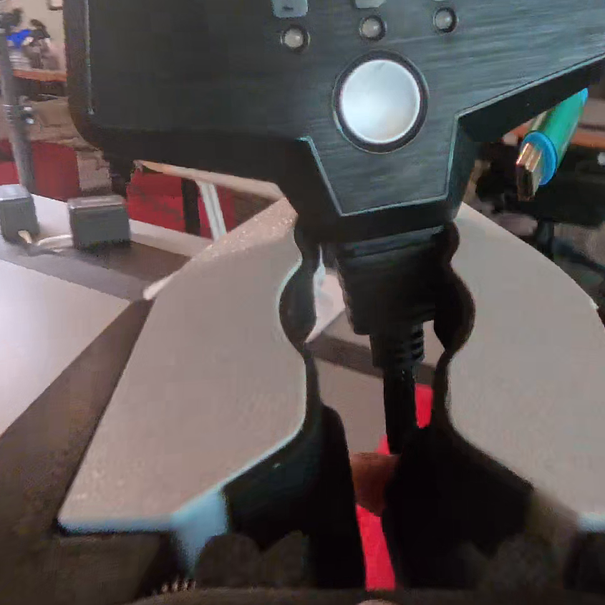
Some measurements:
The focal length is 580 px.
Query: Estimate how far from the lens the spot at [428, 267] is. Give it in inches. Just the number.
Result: 4.5
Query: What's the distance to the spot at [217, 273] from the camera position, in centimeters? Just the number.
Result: 10.3
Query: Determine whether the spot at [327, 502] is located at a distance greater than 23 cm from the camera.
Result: No.
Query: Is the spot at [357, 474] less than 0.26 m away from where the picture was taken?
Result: Yes.
